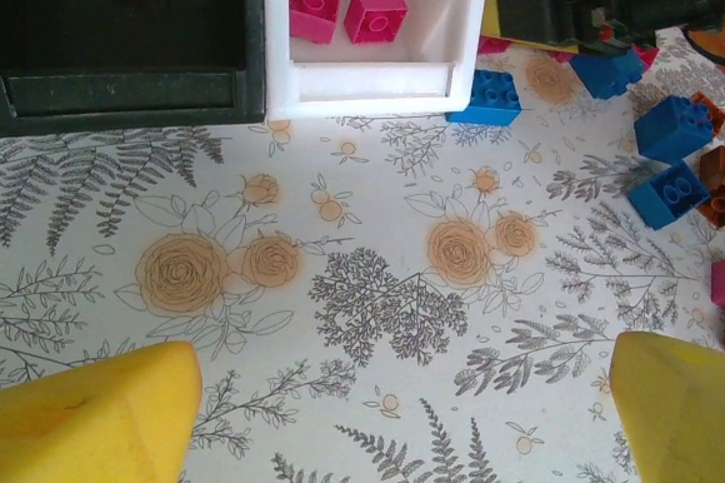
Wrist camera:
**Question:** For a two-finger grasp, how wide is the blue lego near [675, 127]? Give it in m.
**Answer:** About 0.056 m.

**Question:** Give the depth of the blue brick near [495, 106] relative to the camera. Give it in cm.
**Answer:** About 31.4 cm.

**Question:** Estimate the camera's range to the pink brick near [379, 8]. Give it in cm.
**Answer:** About 30.3 cm.

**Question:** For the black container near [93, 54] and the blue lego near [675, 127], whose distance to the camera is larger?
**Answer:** The blue lego.

